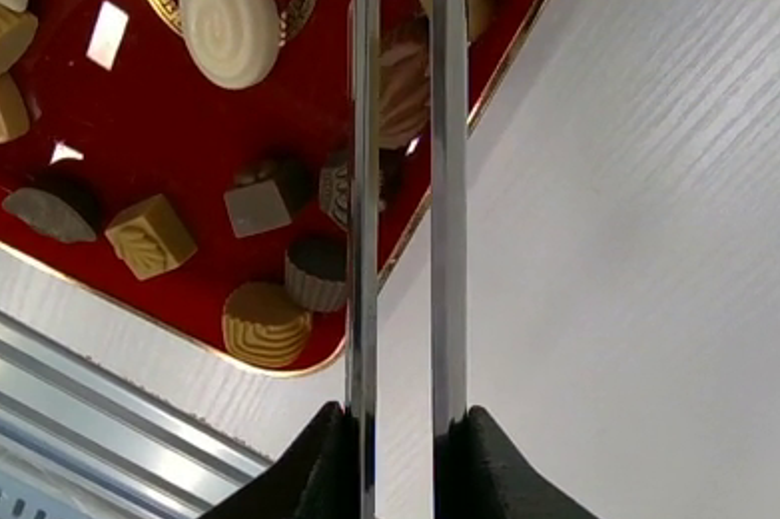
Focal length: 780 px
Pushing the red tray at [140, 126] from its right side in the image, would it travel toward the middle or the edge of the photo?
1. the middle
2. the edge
2
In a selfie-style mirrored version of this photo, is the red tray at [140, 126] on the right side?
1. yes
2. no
1
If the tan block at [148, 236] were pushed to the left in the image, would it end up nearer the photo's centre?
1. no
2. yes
1
